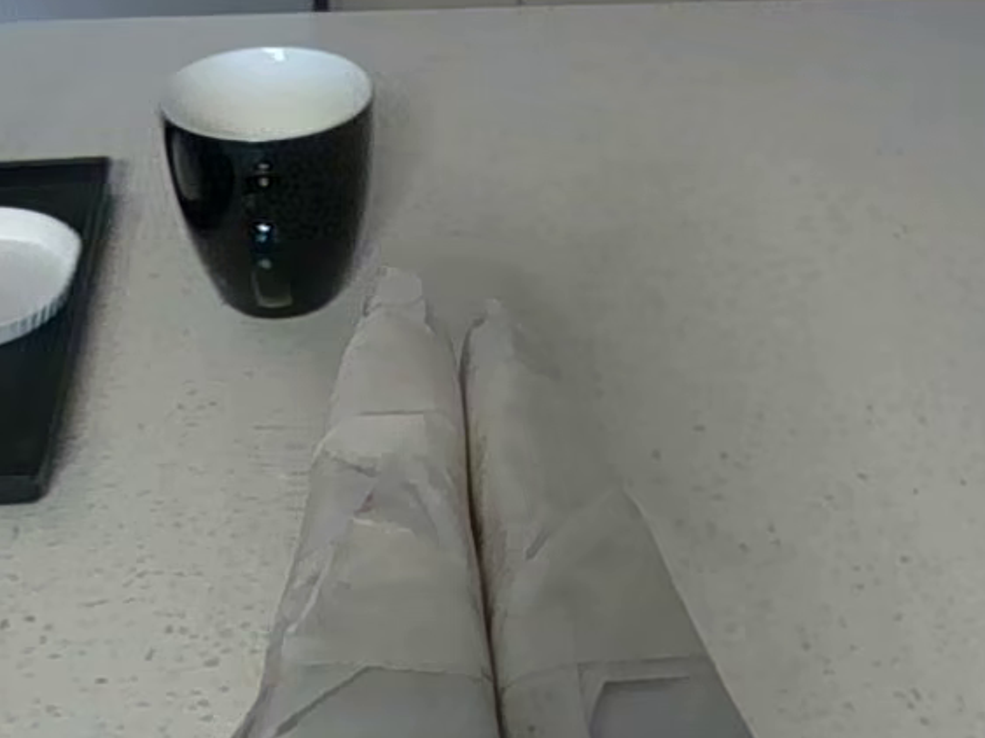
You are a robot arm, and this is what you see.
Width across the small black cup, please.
Approx. 8.1 centimetres.
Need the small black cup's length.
Approx. 12.3 centimetres.
